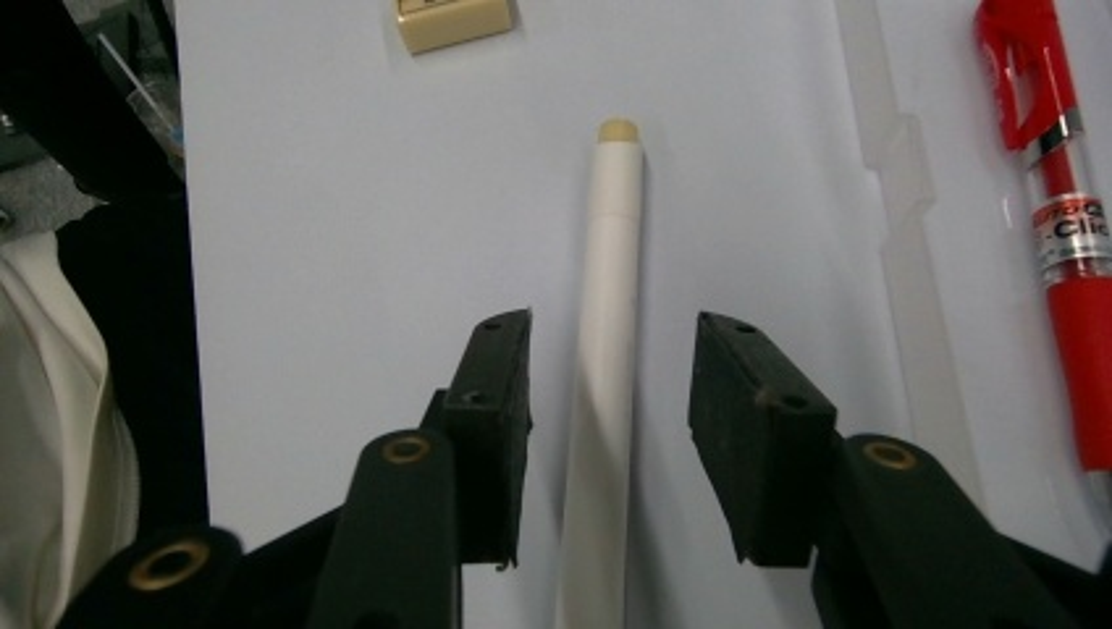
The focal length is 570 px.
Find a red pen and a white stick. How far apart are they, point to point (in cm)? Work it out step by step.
Red pen: pixel (1021, 106), depth ≈ 13.5 cm
White stick: pixel (596, 499), depth ≈ 11.5 cm
Gap in the image plane ≈ 13.5 cm
Depth gap = 13.5 - 11.5 = 2.0 cm
Distance = sqrt(gap in the image plane^2 + depth gap^2) = sqrt(13.5^2 + 2.0^2) = 13.6 cm
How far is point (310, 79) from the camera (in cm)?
17.3
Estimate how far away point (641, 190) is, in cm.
14.8
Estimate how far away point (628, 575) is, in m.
0.117
